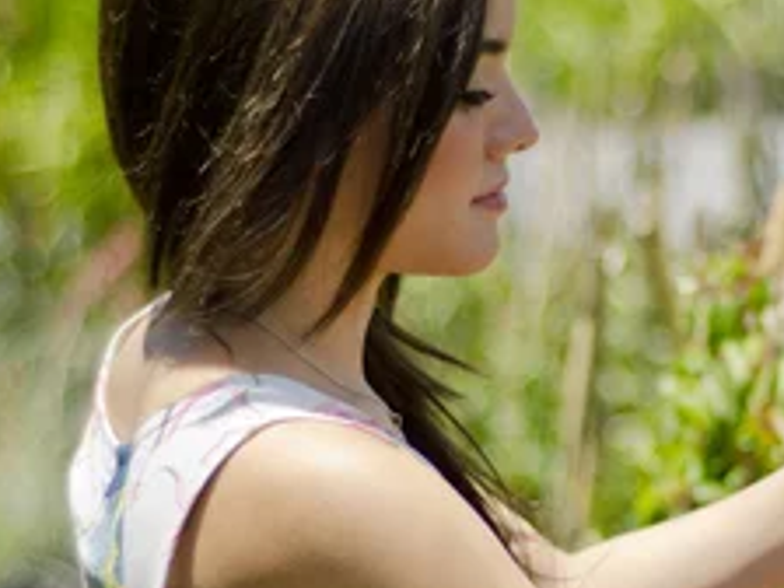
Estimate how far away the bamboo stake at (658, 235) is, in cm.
443.4
